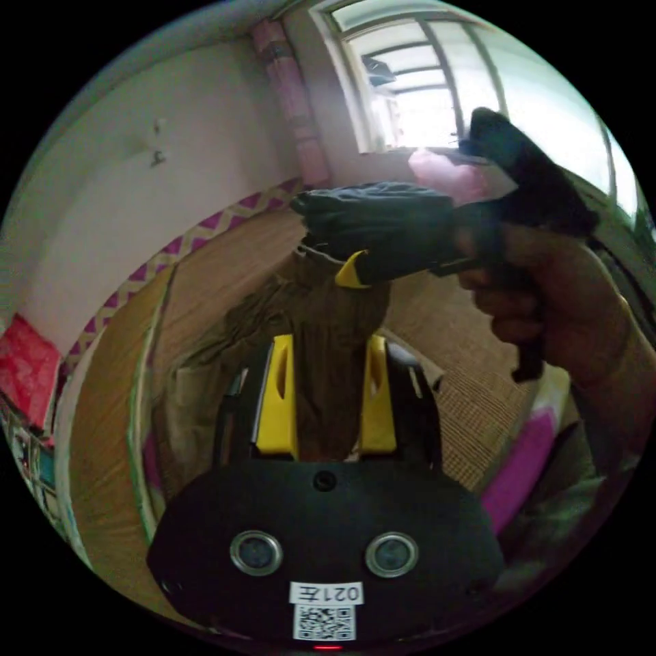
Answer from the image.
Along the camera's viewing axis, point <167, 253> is one hundred fifty-six centimetres out.
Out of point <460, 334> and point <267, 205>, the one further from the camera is point <267, 205>.
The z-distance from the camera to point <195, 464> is thirty centimetres.
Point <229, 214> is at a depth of one hundred eighty-three centimetres.
